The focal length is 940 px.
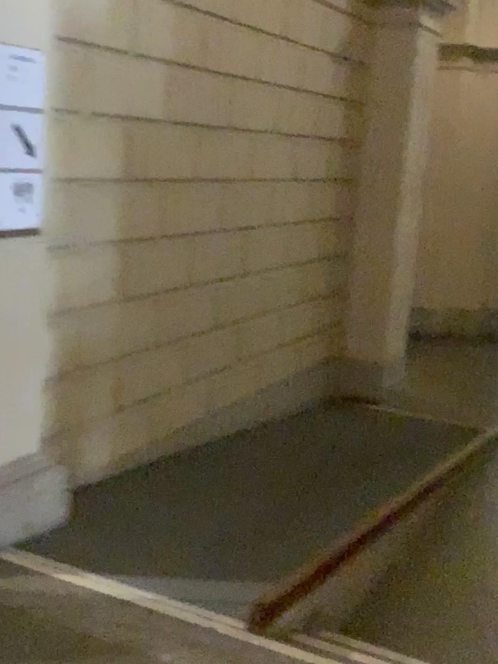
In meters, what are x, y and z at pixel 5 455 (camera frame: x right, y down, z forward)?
(-0.94, 0.47, 3.59)

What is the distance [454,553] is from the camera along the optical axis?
15.5 feet

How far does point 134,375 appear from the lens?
15.3 feet

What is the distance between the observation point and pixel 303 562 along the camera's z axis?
3.73 m

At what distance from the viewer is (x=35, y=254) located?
142 inches

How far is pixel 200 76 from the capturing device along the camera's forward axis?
190 inches

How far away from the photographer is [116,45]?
414 cm

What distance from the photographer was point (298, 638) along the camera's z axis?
3091 millimetres

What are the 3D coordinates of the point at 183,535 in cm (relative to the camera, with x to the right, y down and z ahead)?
(-27, 82, 384)

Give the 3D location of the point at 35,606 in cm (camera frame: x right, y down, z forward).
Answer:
(-69, 89, 307)

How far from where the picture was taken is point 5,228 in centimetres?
338

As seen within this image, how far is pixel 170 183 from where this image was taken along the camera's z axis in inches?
186
